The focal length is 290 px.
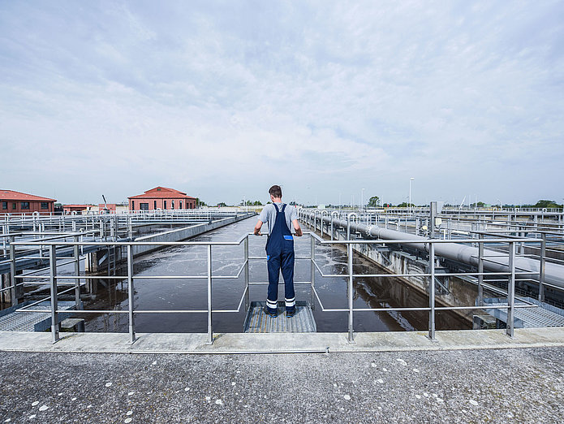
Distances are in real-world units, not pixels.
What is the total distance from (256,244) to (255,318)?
525 inches

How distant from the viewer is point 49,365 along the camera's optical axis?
2533 millimetres

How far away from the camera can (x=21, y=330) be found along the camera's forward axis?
3439 millimetres

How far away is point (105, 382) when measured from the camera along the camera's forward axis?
230 centimetres

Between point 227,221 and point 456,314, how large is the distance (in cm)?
3061

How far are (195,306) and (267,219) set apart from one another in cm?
479

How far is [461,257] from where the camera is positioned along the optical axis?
22.1 feet

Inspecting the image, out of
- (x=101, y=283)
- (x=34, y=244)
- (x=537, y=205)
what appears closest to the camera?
(x=34, y=244)

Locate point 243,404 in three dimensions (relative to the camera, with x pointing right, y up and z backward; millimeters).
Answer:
(-279, -1375, -2051)

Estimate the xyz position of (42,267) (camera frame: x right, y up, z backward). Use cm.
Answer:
(-704, -164, -842)

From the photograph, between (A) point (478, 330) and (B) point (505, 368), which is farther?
(A) point (478, 330)

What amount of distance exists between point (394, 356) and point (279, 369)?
1.10 m

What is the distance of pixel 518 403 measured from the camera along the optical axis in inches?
80.6

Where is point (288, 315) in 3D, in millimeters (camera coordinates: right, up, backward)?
(86, -1368, -3785)

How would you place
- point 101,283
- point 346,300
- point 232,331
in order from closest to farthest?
point 232,331 < point 346,300 < point 101,283

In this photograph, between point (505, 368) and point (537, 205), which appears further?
point (537, 205)

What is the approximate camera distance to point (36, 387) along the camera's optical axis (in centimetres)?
223

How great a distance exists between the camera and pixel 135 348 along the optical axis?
2805mm

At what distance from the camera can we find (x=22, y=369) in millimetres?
2471

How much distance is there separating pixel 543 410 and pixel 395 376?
946 millimetres

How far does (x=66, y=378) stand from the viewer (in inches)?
92.4

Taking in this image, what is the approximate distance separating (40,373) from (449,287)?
863 centimetres

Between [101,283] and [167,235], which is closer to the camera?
[101,283]
